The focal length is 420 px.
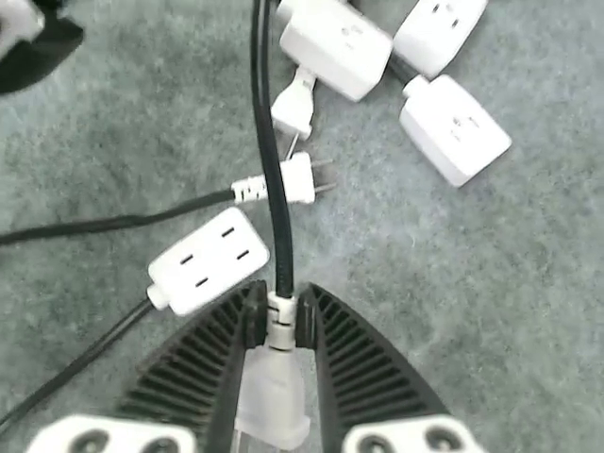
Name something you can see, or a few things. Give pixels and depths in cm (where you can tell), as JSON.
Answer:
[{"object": "black cable", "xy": [266, 142]}, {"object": "two-slot outlet socket", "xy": [209, 260], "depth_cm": 19.2}, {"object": "white plug", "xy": [271, 387]}]

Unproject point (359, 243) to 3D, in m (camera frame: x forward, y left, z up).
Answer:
(0.220, -0.025, -0.008)

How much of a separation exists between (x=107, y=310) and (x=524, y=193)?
0.223 m

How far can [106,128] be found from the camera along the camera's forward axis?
207mm

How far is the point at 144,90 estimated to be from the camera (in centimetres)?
21.1

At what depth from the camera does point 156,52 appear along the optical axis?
0.212m

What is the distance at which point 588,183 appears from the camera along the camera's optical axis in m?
0.240

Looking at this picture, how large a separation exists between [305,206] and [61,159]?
4.67 inches

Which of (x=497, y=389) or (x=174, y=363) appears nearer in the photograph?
(x=174, y=363)

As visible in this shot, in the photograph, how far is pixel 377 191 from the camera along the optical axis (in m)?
0.223

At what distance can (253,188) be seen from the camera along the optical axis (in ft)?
0.652

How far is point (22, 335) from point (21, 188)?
0.225 ft

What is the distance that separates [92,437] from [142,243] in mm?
145

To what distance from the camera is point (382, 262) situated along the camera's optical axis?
221mm

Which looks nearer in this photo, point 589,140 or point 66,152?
point 66,152

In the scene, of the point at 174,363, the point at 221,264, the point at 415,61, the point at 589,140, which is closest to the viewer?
the point at 174,363

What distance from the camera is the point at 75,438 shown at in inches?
2.77

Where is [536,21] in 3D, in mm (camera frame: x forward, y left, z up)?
(242, -128, 117)
